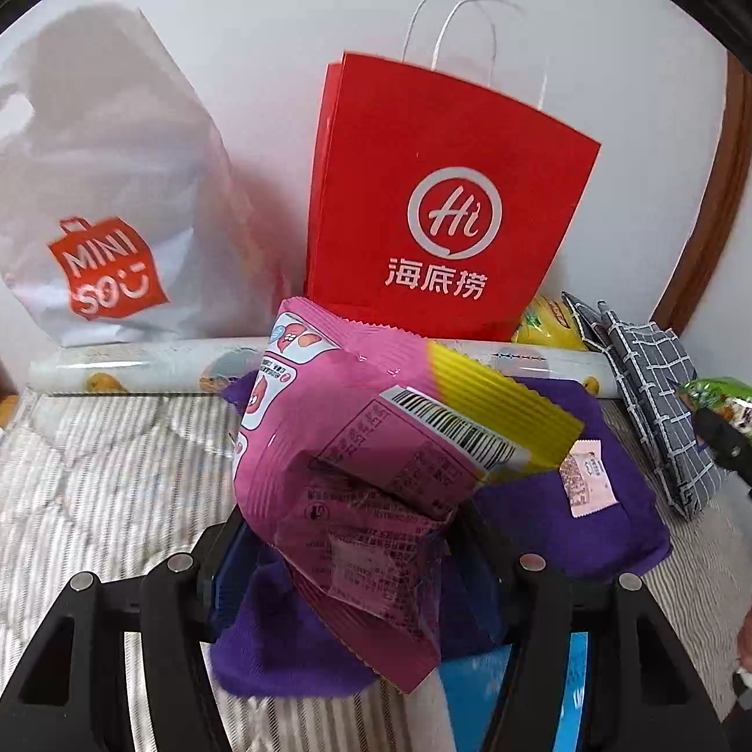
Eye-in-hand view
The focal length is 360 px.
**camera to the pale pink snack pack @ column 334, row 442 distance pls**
78 mm.

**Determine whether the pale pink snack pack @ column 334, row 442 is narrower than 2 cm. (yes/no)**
No.

